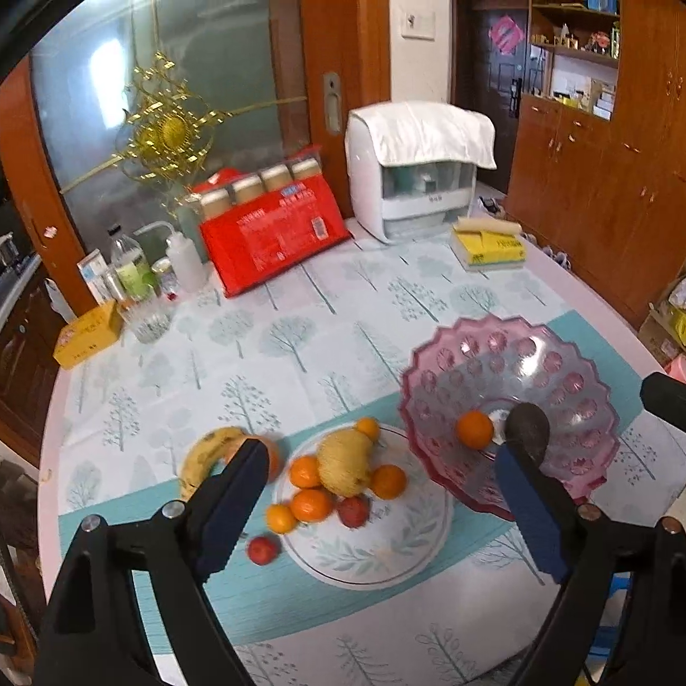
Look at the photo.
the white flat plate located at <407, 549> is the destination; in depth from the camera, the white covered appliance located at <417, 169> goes closer
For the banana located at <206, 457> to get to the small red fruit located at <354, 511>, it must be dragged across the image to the right.
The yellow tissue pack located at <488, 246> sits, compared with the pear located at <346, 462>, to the right in the photo.
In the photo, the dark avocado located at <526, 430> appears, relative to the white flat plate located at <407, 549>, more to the right.
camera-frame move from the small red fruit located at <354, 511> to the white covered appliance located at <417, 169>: 10.3 cm to the right, 52.8 cm up and 25.2 cm forward
